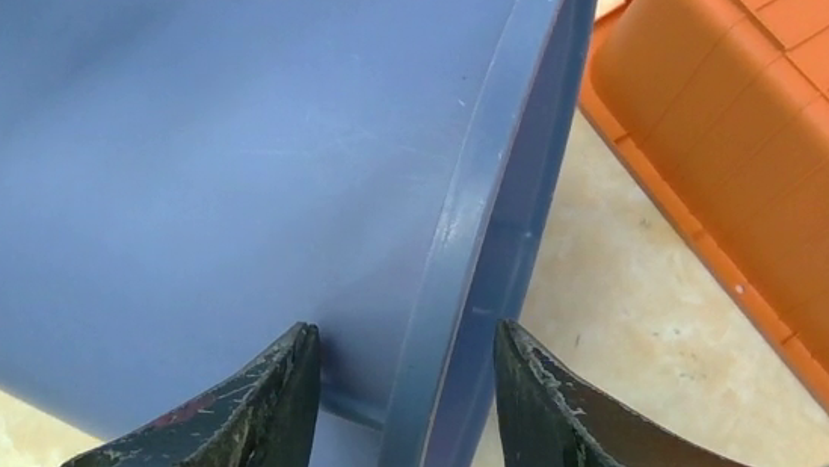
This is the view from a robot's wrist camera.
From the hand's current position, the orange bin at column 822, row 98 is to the right.
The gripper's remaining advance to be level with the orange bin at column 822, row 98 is 16.4 cm.
